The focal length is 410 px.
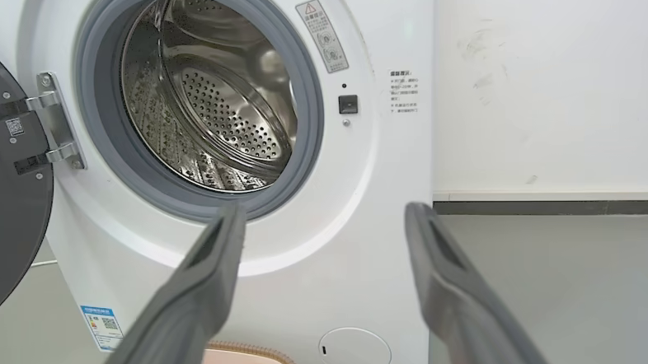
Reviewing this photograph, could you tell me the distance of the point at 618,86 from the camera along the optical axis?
37.36 inches

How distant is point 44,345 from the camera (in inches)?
32.92

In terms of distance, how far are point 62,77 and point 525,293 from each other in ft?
2.999

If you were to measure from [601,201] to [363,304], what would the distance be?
2.755 ft

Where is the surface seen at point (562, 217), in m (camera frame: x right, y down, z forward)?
(0.640, 0.094, 1.094)

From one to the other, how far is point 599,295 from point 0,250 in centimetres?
104.3

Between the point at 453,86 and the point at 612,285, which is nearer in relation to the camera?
the point at 612,285

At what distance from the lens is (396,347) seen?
615 millimetres

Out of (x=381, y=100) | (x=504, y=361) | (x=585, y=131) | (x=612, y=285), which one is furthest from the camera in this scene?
(x=585, y=131)

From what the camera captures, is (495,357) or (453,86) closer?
(495,357)

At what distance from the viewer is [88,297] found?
69.2cm

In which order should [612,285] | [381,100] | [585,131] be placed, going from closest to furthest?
[381,100], [612,285], [585,131]

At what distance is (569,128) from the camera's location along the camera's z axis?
100.7 centimetres

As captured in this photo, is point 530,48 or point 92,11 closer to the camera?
point 92,11

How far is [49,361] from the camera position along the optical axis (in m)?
0.795

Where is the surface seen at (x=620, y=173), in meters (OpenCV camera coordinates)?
(0.753, -0.022, 1.033)

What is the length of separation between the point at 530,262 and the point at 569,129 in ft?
1.142

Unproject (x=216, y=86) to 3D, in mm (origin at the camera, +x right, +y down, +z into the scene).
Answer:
(-238, -211, 896)

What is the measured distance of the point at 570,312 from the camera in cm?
78.9

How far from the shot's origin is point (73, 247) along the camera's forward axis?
647mm

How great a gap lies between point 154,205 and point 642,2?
106.1 centimetres

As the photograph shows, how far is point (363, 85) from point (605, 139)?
84.2 cm

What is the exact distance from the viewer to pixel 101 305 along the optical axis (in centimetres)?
69.5
